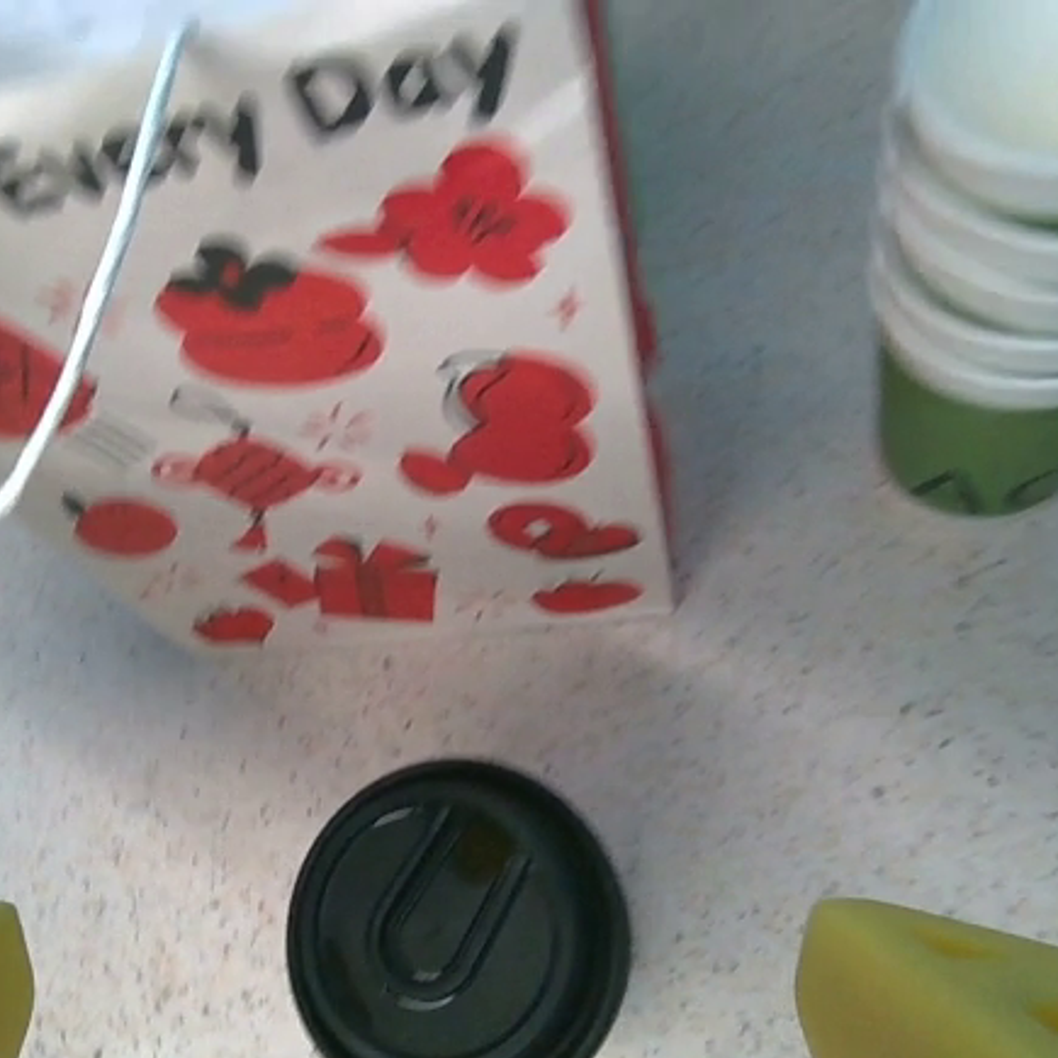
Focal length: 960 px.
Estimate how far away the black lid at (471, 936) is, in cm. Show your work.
Actual size ≈ 8.4 cm
Endpoints: (304, 1020), (608, 868)
Size in the image = √((608 - 304)² + (1020 - 868)²) = 340 px
Distance = focal length · actual size / size in the image = 960 · 8.4 / 340 = 23.7 cm
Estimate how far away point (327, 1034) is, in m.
0.23
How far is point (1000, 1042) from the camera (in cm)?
6.4
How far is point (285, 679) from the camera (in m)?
0.41
